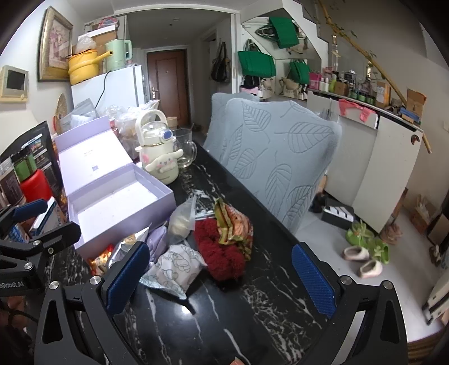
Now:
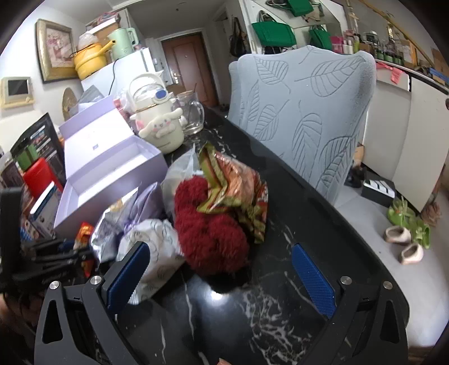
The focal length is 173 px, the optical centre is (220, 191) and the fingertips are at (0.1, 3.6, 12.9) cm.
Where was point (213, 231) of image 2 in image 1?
[228, 255]
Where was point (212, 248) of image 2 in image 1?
[228, 264]
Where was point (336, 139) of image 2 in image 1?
[301, 187]
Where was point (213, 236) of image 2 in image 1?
[228, 258]
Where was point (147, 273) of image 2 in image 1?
[182, 280]
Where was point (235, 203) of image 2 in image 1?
[240, 239]
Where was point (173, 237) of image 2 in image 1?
[198, 256]
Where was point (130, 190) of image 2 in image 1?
[142, 228]
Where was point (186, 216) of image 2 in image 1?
[208, 246]
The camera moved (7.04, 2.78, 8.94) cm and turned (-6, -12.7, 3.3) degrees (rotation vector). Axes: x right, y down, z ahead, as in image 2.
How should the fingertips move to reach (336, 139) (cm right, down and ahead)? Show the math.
Match in image 1: (301, 187)
Lens distortion: too large to triangulate
Estimated depth ~ 24.0 cm
Right of the camera ~ 19.9 cm
Down from the camera ~ -9.0 cm
Offset = (right, down, depth) - fingertips = (19.9, -9.0, 24.0) - (0.1, 3.6, 12.9) = (19.8, -12.6, 11.1) cm
Would closing now pinch that exact spot? no
